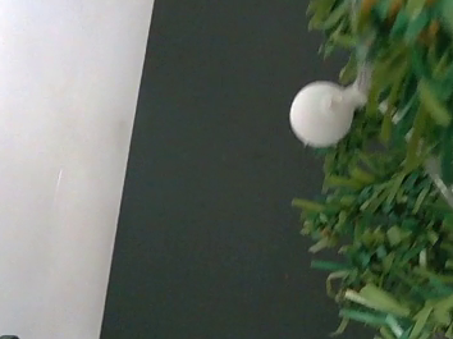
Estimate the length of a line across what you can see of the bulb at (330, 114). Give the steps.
Real span ≈ 1.5 cm
Endpoints: (291, 114), (353, 114)
Apparent span = 353 - 291 = 62 px
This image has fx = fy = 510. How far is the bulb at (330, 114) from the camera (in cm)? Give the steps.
Distance = focal length · real span / apparent span = 510 · 1.5 / 62 = 12.3 cm
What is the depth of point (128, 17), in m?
0.550
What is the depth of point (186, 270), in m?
0.448
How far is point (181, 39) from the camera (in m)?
0.543
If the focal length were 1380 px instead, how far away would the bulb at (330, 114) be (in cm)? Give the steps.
Distance = focal length · real span / apparent span = 1380 · 1.5 / 62 = 33.4 cm
